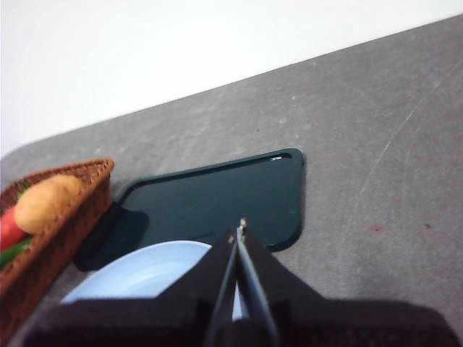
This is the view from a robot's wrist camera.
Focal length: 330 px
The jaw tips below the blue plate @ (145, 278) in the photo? no
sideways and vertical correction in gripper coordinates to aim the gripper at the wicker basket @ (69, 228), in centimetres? 18.9 to the left, then 12.2 down
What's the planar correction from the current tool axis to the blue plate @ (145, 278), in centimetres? 9.1 to the left, then 14.2 down
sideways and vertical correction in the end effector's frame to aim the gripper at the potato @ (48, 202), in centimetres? 23.6 to the left, then 11.1 down
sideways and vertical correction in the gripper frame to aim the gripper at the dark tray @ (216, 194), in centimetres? 2.4 to the left, then 9.7 down
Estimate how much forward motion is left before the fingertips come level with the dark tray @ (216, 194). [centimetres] 24.6
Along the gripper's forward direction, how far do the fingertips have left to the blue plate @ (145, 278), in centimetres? 14.8
